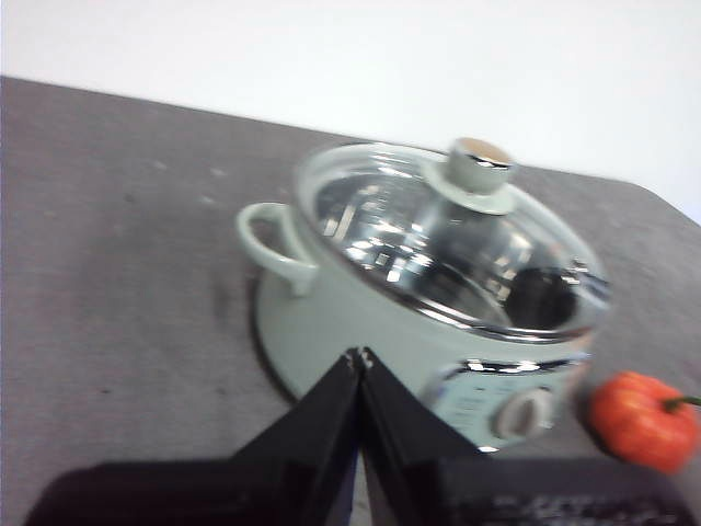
The knob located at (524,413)'s position minus the fingertip position, in camera axes x right, y down, z forward, units of cm: what is it? Answer: (9.8, 6.2, 16.2)
